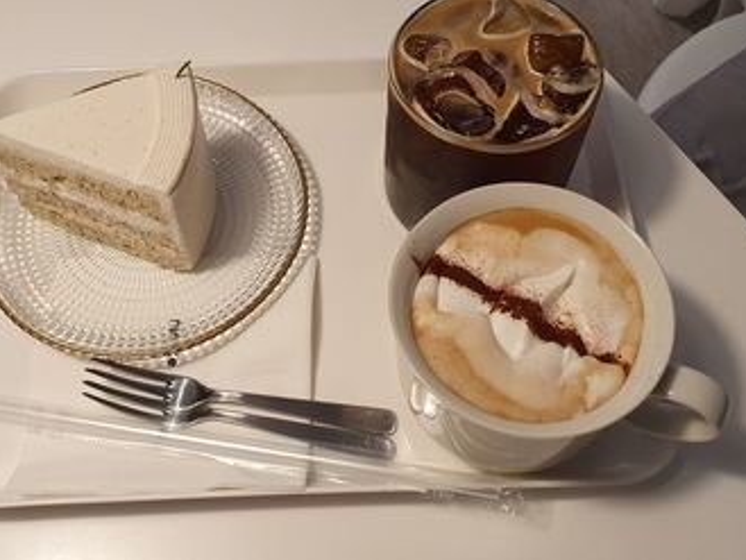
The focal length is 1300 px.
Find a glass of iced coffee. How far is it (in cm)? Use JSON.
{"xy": [486, 96], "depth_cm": 55.3}
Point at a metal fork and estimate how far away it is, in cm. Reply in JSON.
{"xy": [261, 422], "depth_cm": 55.1}
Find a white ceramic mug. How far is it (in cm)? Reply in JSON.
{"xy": [552, 443], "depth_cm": 49.0}
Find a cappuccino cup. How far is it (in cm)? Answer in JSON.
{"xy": [538, 332], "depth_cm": 50.6}
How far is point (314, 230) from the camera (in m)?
0.616
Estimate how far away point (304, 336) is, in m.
0.578
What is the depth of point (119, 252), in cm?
62.2
